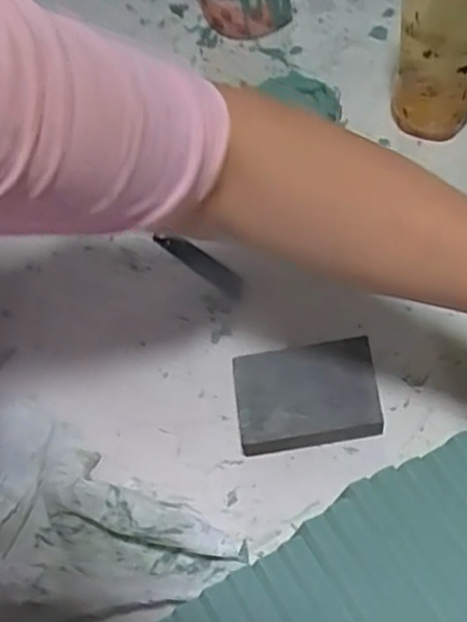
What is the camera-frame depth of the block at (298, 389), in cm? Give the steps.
Edges: (236, 409), (377, 385)
True span across the line of sight ≈ 10.1 cm
Apparent span = sqrt((377 - 236)^2 + (409 - 385)^2) = 143 px
Focal length ≈ 680 px
Depth = focal length * true span / apparent span = 680 * 10.1 / 143 = 48.0 cm
